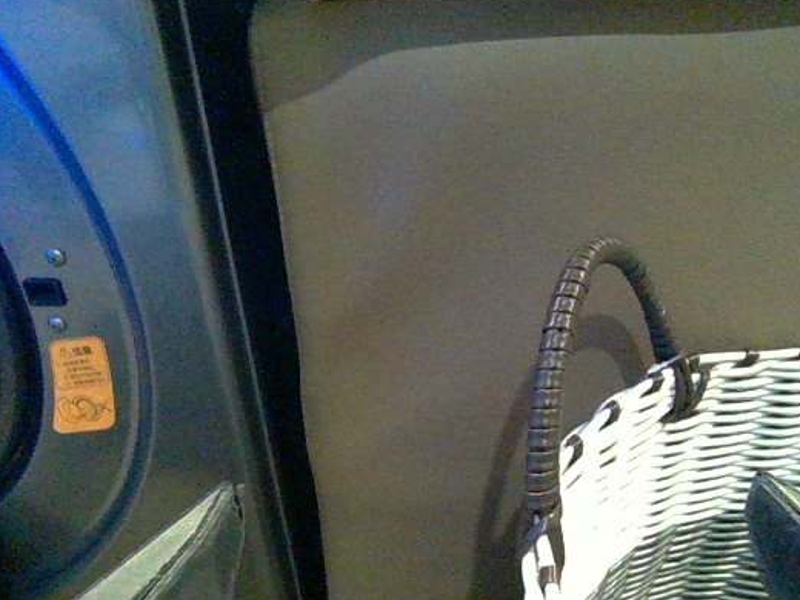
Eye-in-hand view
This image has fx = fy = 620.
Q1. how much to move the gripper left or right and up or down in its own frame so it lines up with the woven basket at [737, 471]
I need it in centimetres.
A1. Right: 16.6 cm; down: 16.1 cm.

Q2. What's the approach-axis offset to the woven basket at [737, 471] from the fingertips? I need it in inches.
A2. 7.5 in.

